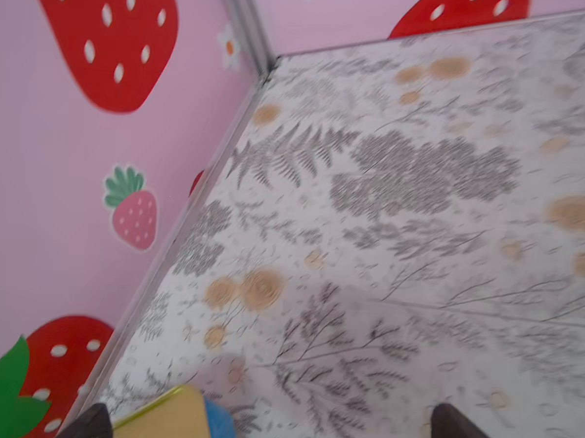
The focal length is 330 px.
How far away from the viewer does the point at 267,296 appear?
10.97 inches

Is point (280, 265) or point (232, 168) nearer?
point (280, 265)

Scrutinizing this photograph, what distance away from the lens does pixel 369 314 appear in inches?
9.60

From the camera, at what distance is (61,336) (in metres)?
0.314

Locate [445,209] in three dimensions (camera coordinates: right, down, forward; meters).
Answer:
(0.123, -0.006, 0.273)

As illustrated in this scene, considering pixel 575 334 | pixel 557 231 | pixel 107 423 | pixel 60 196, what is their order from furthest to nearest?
pixel 60 196 > pixel 557 231 > pixel 575 334 > pixel 107 423

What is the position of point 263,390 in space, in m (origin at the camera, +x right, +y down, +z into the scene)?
(-0.022, 0.118, 0.236)

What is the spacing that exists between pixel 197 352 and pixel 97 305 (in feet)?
0.482

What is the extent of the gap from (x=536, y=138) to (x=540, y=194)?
5.6 cm

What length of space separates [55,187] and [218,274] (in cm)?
17.4

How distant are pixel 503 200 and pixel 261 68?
370 millimetres

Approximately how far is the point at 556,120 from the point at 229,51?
1.328 feet

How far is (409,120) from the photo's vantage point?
0.343 m

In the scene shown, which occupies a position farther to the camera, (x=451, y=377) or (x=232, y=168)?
(x=232, y=168)

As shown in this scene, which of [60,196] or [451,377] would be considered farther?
[60,196]

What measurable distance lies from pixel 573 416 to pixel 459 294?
8.0cm

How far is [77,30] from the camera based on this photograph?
30.9 cm

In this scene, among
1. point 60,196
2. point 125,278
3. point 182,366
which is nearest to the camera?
point 182,366

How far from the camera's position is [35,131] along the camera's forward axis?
11.32 inches

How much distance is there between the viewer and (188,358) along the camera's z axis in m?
0.268

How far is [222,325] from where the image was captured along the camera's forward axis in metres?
0.276

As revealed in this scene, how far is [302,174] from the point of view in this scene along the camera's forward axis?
13.74 inches

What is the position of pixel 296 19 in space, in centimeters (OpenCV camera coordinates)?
(0.4, -24.2, 43.8)
